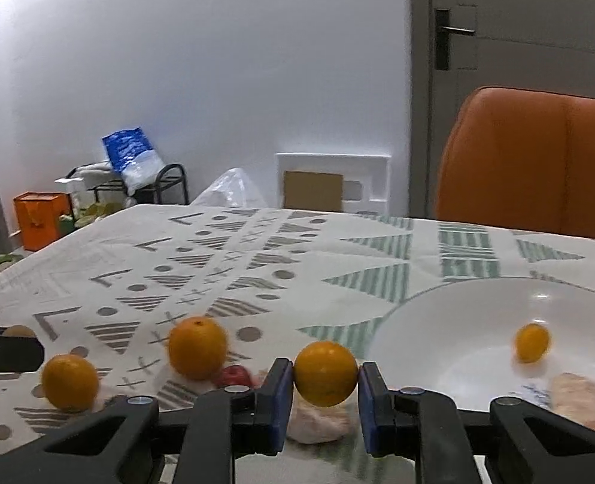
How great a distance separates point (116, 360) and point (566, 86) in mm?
1655

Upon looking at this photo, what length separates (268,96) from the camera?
5.786 ft

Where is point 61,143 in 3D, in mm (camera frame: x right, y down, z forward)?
(-1334, -562, 2226)

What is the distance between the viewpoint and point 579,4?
120.9 centimetres

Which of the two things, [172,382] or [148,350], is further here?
[148,350]

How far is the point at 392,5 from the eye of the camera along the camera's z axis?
1.467 m

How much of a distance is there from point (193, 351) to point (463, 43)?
1553 millimetres

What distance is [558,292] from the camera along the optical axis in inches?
10.79

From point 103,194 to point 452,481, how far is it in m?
2.263

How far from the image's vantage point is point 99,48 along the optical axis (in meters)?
1.940

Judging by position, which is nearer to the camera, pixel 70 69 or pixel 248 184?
pixel 248 184

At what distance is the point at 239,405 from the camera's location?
95 millimetres

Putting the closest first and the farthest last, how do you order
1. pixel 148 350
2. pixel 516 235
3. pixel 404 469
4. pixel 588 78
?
pixel 404 469 < pixel 148 350 < pixel 516 235 < pixel 588 78

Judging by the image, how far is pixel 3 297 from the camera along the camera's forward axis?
1.260 feet

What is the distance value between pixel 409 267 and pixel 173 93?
178.9 cm

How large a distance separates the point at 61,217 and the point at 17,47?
3.699ft

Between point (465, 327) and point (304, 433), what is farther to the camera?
point (465, 327)

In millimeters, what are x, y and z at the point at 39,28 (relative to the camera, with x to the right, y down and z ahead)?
(-1473, -1213, 2010)

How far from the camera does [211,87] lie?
1.834 m

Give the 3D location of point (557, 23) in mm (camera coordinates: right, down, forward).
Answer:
(916, -807, 1270)

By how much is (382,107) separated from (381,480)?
1.591 m

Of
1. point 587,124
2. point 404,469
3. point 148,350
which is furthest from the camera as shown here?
point 587,124

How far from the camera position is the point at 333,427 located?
8.49 inches
